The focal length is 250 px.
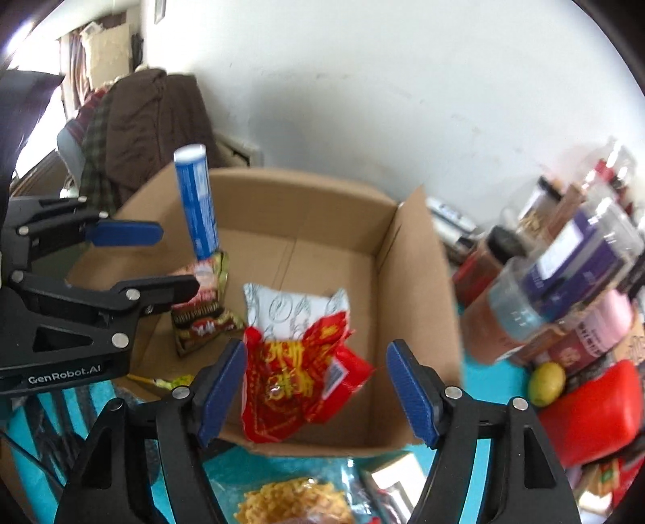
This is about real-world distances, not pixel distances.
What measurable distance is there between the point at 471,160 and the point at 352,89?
26.3 centimetres

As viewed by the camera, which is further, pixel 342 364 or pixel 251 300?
pixel 251 300

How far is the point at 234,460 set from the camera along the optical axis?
15.7 centimetres

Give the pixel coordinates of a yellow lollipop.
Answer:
(177, 381)

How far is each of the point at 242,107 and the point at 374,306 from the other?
76.1 centimetres

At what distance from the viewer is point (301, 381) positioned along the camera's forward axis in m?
0.146

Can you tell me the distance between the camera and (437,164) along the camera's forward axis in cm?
35.5

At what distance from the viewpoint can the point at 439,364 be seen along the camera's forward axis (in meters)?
0.124

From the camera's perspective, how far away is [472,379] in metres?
0.226

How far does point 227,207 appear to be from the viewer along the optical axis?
0.292m

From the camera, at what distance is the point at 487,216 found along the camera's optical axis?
0.331 metres

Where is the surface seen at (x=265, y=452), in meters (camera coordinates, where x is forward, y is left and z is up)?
(0.104, 0.028, -0.093)

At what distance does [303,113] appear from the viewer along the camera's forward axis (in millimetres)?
504

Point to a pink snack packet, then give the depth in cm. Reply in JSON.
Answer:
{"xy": [201, 310], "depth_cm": 19.3}

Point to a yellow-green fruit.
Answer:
(546, 383)

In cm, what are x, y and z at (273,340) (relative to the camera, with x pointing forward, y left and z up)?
(17.7, 3.3, -4.8)

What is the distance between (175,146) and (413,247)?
692mm

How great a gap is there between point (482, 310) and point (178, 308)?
289 millimetres

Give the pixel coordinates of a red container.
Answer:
(592, 411)

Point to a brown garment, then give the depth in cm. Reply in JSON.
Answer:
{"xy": [141, 121], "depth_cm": 43.0}

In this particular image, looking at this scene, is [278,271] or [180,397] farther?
[278,271]

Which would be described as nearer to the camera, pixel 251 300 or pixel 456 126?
pixel 251 300

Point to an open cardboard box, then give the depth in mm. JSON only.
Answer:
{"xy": [306, 209], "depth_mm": 282}
